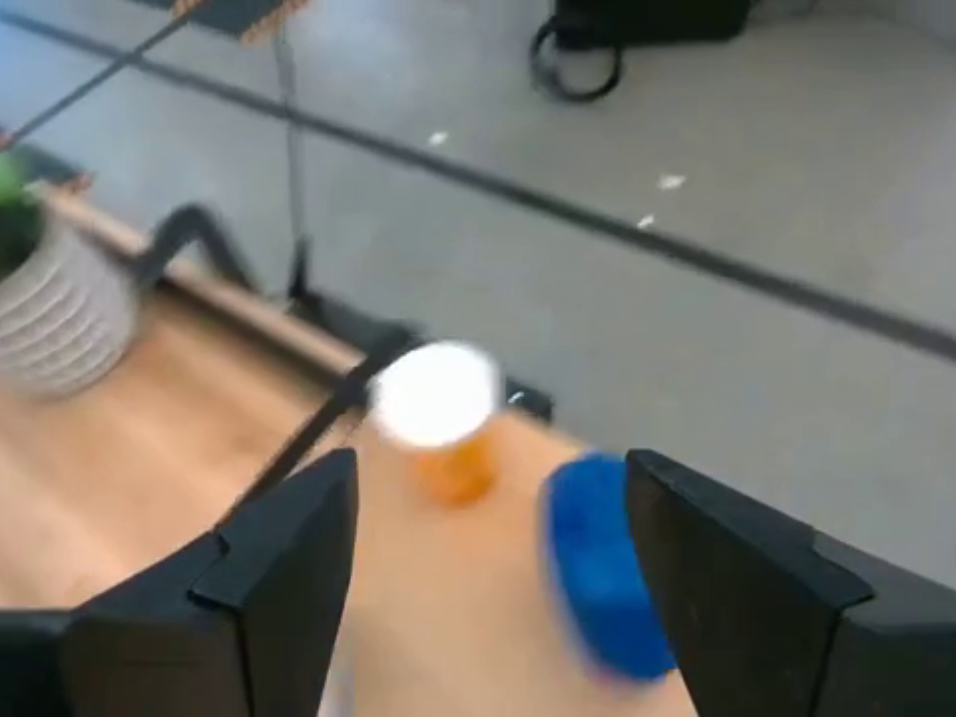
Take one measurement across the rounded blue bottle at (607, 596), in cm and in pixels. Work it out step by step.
Real span: about 6.4 cm
Opposite edges: (574, 463), (628, 678)
Span in the image = sqrt((628 - 574)^2 + (678 - 463)^2) = 222 px
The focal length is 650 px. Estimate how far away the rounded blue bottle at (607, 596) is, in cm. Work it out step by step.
Distance from the camera = focal length * real span / span in the image = 650 * 6.4 / 222 = 18.7 cm
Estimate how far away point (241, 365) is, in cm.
54.9
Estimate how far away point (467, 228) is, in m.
1.83
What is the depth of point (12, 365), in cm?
51.3
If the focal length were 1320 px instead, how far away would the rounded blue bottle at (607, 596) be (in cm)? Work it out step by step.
Distance from the camera = focal length * real span / span in the image = 1320 * 6.4 / 222 = 38.1 cm
